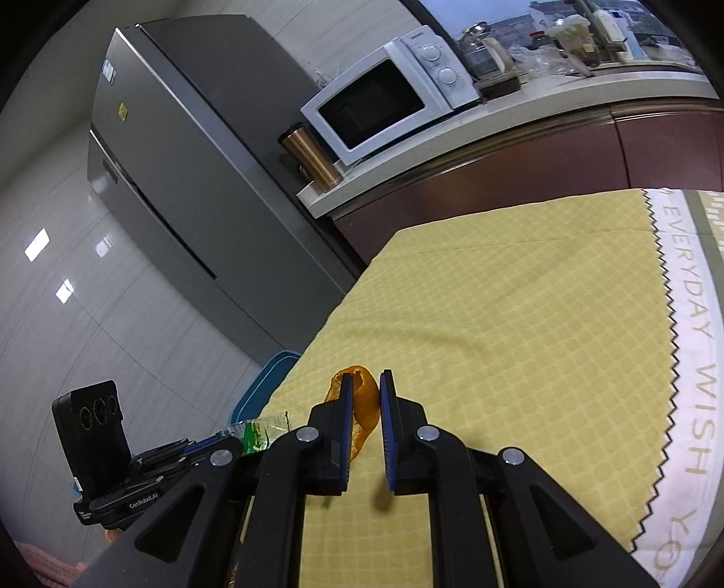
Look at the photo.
If I'm looking through this camera, how far away is point [441, 150]?
18.5 in
Work out how far point [255, 340] is from the camera's viewpoint.
49.8 in
Give me the range from the camera to point [285, 368].
20.6 in
Determine whether point [552, 445] or point [344, 175] is closer to the camera.
point [552, 445]
Camera-to-point [507, 233] range?
10.2 in
